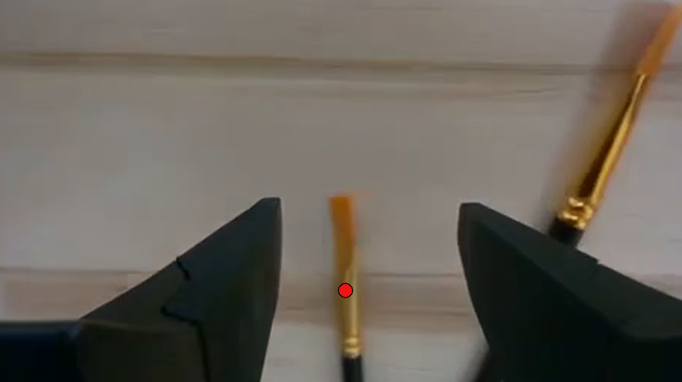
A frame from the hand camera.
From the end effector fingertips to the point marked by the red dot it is 3.0 centimetres.
